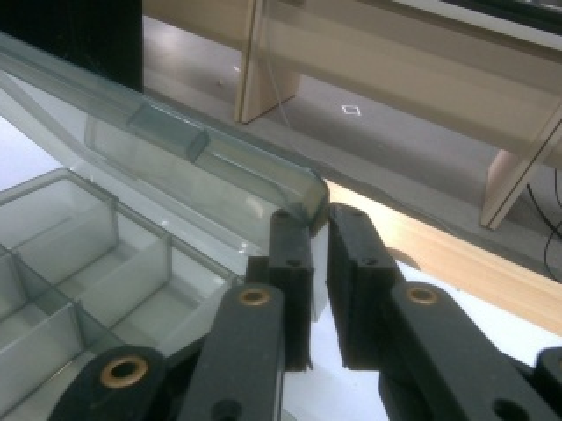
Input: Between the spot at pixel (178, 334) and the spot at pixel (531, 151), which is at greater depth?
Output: spot at pixel (531, 151)
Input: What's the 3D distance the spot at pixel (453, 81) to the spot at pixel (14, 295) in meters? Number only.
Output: 1.477
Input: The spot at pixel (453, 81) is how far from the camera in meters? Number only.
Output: 1.364
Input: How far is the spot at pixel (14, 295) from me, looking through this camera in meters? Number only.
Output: 0.210
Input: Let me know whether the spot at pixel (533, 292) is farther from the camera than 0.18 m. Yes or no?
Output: yes
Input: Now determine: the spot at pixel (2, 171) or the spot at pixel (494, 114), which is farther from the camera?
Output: spot at pixel (494, 114)
